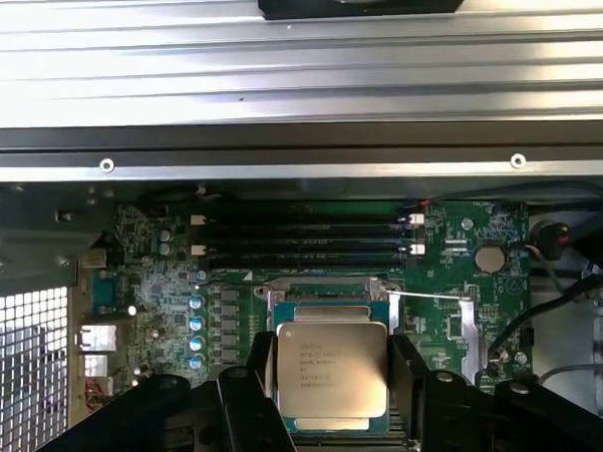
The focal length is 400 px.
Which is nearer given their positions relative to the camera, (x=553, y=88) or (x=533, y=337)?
(x=533, y=337)

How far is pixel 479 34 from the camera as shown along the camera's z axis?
31.0 cm

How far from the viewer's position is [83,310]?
10.35 inches

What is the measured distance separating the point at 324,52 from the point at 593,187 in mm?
212

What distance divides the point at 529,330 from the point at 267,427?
0.257 m

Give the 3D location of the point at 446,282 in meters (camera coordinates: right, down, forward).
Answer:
(0.104, 0.040, 0.280)

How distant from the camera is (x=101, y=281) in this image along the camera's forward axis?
0.281 meters

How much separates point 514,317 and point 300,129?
0.759ft

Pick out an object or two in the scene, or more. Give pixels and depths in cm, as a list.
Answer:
- cpu (331, 375): 13.6 cm

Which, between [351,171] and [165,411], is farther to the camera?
[351,171]

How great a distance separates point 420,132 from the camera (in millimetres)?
131

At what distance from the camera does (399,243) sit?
10.97 inches

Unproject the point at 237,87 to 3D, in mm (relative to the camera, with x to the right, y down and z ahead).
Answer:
(-52, -111, 318)

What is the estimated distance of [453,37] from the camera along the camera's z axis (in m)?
0.311

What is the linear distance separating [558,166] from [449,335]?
0.177 meters

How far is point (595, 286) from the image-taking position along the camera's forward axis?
235mm

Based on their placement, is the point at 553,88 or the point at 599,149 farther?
the point at 553,88

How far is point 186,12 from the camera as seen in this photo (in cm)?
32.2
